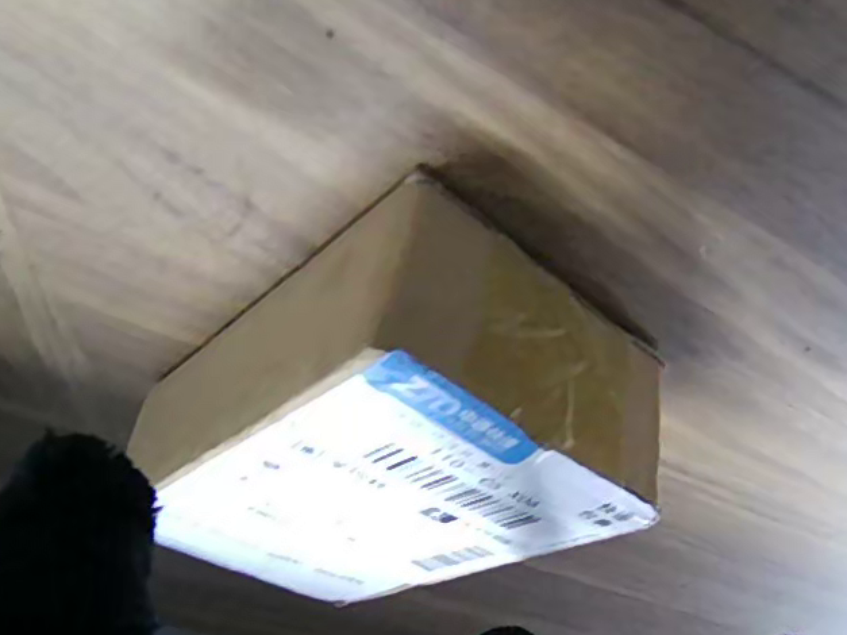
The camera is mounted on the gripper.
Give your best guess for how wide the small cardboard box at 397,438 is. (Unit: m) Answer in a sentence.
The width of the small cardboard box at 397,438 is 0.085m.
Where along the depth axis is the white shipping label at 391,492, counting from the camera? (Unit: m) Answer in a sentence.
The range from the camera to the white shipping label at 391,492 is 0.162m.
